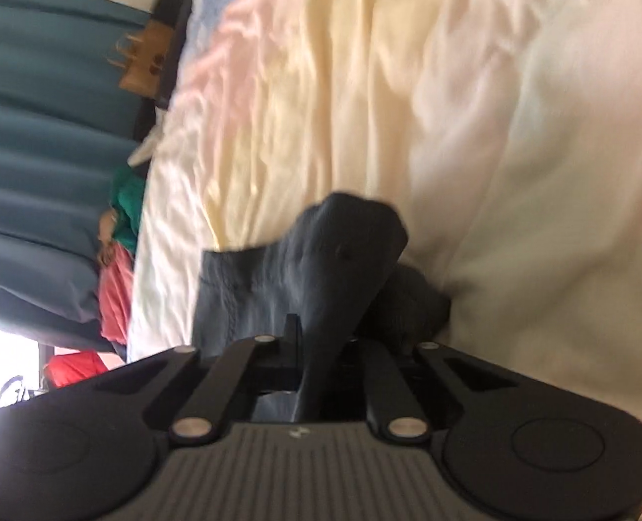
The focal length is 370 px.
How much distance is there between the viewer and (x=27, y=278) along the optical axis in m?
1.061

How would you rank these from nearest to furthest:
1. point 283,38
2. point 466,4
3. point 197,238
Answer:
point 466,4 < point 283,38 < point 197,238

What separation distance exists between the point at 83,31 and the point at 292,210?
1.558 meters

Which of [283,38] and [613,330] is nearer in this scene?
[613,330]

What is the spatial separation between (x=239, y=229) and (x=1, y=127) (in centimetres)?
140.5

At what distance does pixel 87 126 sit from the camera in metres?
1.155

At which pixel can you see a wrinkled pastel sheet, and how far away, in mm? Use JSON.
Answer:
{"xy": [444, 90], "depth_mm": 153}

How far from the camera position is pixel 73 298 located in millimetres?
1155

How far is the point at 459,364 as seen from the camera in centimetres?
8.0

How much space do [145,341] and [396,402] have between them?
18.77 inches

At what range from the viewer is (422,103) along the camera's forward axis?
0.536 feet

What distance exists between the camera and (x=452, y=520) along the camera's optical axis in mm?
41

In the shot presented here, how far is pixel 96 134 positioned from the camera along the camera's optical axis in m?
1.167

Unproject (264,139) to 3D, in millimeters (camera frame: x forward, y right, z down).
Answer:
(289, -46, -99)

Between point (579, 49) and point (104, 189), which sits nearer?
point (579, 49)

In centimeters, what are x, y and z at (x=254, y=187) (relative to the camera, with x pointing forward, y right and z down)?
(29.0, -5.4, -5.9)

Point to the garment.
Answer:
(325, 254)

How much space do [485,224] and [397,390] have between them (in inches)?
3.44

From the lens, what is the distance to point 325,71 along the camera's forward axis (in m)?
0.232
